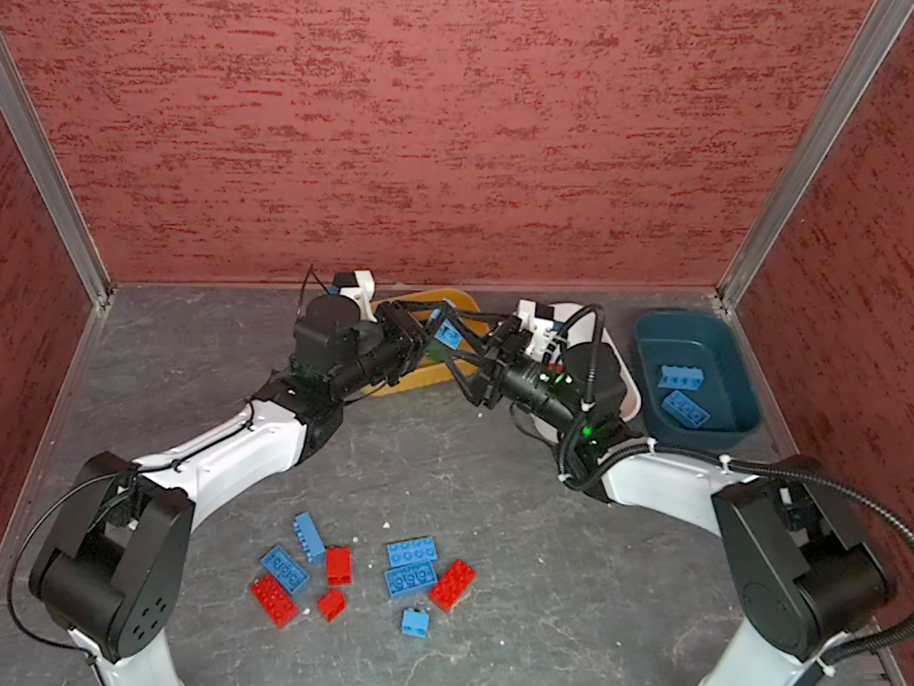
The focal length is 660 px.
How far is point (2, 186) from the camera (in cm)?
97.1
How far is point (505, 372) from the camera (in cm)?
77.8
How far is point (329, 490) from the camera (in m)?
0.980
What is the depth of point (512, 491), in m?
0.985
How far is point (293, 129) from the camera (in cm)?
101.3
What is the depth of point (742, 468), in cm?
55.4
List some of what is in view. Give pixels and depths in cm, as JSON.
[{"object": "blue lego brick in bin", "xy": [677, 376], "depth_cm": 108.5}, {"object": "red lego brick small", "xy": [334, 603], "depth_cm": 86.1}, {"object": "red lego brick long", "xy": [279, 604], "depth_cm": 85.5}, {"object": "blue lego brick slim", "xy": [309, 534], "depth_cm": 90.9}, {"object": "blue lego brick", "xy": [280, 564], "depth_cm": 89.4}, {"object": "red lego brick upright", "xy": [340, 558], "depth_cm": 90.7}]
